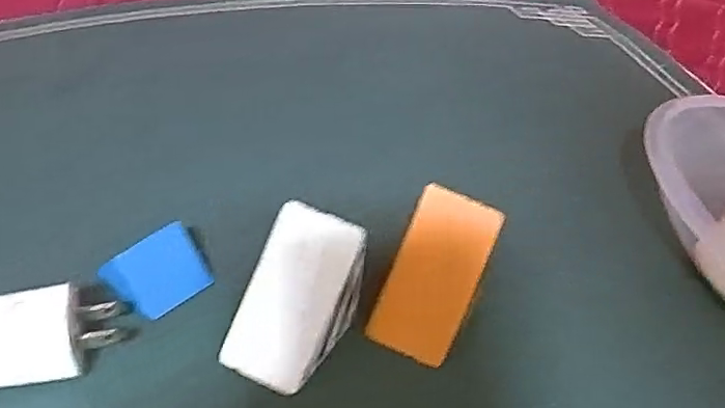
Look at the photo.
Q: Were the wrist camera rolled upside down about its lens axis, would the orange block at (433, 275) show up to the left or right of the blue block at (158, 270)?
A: left
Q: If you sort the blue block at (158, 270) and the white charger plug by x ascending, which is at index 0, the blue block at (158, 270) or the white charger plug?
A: the white charger plug
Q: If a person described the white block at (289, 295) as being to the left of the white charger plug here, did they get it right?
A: no
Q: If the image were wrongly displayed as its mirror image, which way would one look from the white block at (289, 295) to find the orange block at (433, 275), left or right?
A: left
